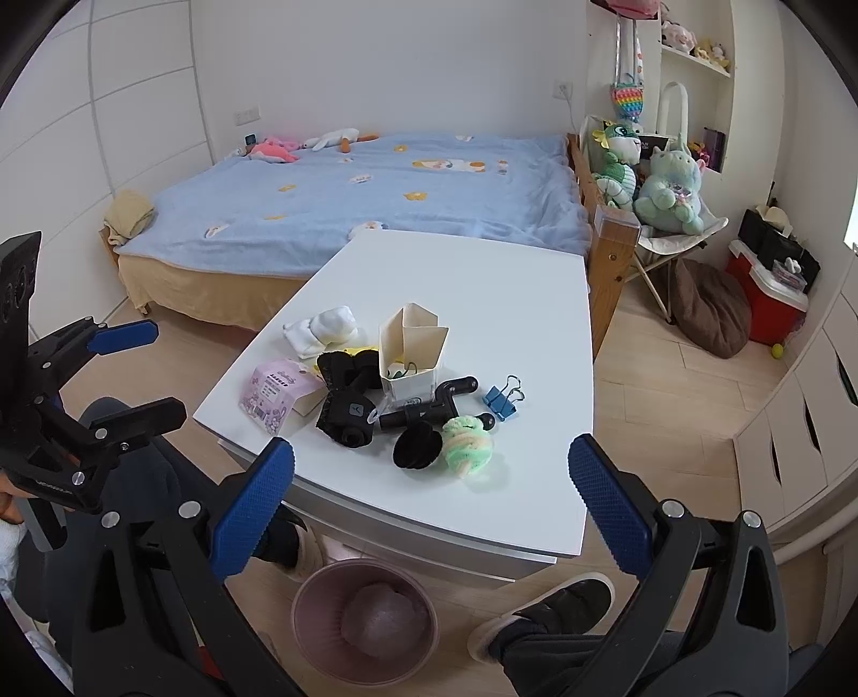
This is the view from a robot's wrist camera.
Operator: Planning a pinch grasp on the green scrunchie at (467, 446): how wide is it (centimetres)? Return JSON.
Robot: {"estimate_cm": 3}
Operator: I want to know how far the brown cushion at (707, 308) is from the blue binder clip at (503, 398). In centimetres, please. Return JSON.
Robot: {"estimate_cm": 123}
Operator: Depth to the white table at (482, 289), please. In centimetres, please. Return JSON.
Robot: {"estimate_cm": 37}
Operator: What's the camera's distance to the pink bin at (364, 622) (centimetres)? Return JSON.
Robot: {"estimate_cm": 44}
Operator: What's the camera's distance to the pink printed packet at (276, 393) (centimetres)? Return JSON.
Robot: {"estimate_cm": 25}
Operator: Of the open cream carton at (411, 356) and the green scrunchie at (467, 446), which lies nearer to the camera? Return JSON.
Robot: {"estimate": "green scrunchie"}
